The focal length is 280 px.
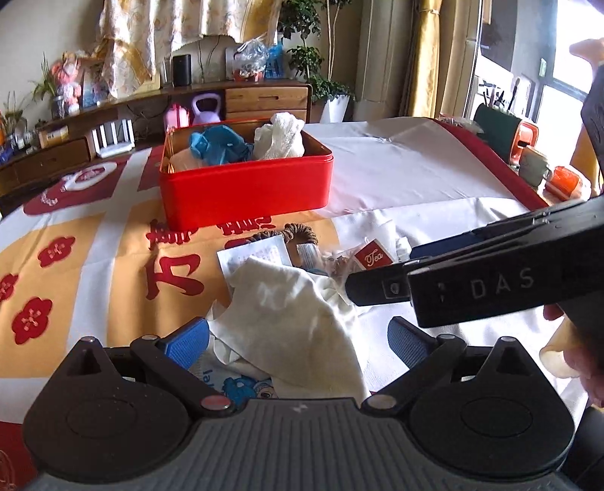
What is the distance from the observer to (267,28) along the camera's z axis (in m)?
1.330

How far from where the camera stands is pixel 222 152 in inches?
11.74

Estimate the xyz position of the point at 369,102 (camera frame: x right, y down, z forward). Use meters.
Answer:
(0.478, -1.000, 1.674)

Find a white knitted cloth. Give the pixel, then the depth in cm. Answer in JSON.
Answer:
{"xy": [279, 137], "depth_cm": 28.0}

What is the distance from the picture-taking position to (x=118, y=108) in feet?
4.209

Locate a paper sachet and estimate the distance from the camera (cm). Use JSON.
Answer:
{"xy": [256, 253], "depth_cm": 20.0}

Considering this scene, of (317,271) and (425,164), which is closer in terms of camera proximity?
(317,271)

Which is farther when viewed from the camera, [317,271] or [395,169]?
[395,169]

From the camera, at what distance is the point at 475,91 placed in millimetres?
1413

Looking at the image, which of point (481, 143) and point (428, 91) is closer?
point (481, 143)

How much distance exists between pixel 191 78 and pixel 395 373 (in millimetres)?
1947

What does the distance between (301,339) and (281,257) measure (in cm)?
7.3

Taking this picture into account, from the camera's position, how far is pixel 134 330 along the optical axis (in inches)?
6.75

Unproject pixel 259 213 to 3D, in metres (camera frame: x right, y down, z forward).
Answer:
(-0.041, -0.040, 0.292)

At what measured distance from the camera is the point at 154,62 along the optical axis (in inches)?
48.97

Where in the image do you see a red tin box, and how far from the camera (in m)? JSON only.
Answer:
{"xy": [245, 192], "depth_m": 0.270}

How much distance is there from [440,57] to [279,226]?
1856 mm

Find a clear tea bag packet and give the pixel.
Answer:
(373, 259)

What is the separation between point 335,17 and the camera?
4.455ft

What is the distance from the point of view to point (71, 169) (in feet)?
3.986

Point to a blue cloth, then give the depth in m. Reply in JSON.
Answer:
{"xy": [219, 145], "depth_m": 0.305}

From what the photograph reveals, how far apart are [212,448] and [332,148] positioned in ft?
1.633
